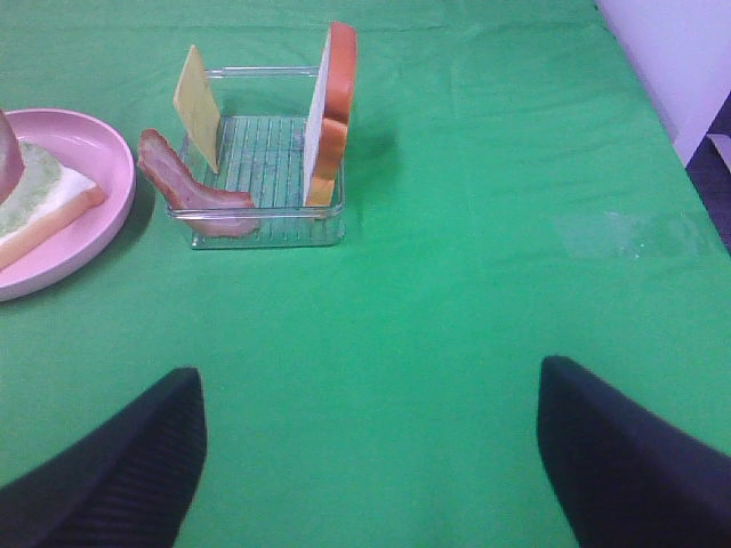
How far is the surface at (x=715, y=438) from the surface at (x=573, y=180)? Reply in plain English.
Measured point to point, the surface at (x=715, y=438) and the surface at (x=573, y=180) are 24.1 cm apart.

Which sits in front relative to the camera, the surface at (x=715, y=438) or the surface at (x=573, y=180)? Reply in plain English.
From the camera's viewpoint, the closer of the surface at (x=715, y=438) and the surface at (x=573, y=180) is the surface at (x=715, y=438).

What's the camera's distance to the surface at (x=282, y=488)? Reply in plain English.
The depth of the surface at (x=282, y=488) is 34.4 cm.

